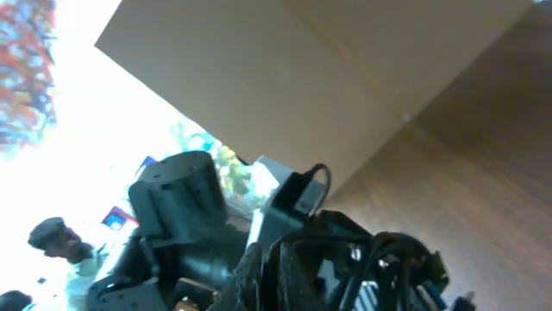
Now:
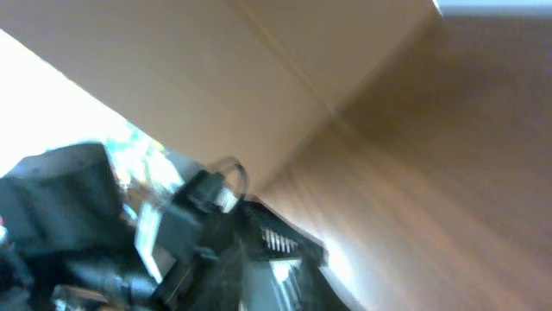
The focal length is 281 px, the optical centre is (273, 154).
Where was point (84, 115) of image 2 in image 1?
[164, 128]
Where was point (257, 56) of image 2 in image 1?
[326, 67]
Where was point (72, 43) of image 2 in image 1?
[164, 68]
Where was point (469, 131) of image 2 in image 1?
out of view
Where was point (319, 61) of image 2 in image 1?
[390, 68]
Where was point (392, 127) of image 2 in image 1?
[477, 133]
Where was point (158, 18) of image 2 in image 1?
[235, 40]
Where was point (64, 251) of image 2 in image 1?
[185, 250]
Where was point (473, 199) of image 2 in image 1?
out of view
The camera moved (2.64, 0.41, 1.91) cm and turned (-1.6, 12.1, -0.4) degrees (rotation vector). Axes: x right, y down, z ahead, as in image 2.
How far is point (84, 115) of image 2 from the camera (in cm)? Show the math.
Same point in image 1: (164, 128)
Lens distortion: small
Without the rotation = (164, 128) rotated by (1.6, -12.1, 0.4) degrees = (88, 115)
Shift in x = 88 - 84 = 4 px, too small to triangulate
Estimated depth: about 209.0 cm
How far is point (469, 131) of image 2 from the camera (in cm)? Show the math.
Same point in image 1: out of view, so can't triangulate
Estimated depth: about 53.4 cm
